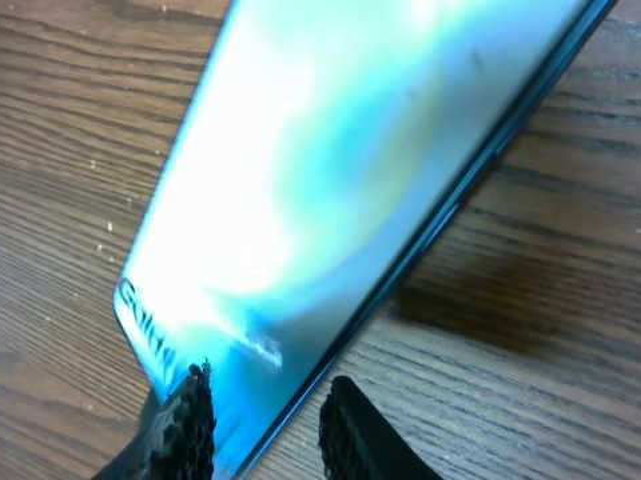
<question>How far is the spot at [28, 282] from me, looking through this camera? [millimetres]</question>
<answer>About 174 mm</answer>
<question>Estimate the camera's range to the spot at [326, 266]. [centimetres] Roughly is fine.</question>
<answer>About 11 cm</answer>
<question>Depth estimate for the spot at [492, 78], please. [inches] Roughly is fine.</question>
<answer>About 4 in</answer>
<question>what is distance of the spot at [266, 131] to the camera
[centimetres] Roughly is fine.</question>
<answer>About 11 cm</answer>
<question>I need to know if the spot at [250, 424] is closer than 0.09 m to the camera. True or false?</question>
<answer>False</answer>
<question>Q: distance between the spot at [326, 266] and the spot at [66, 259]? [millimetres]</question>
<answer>About 114 mm</answer>
